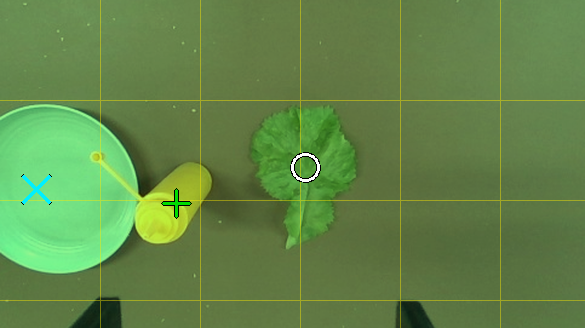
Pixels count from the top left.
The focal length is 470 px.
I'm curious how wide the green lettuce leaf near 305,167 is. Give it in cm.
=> 11.1 cm
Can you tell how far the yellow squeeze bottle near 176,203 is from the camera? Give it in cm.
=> 41.3 cm
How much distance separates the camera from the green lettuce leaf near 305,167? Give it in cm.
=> 53.9 cm
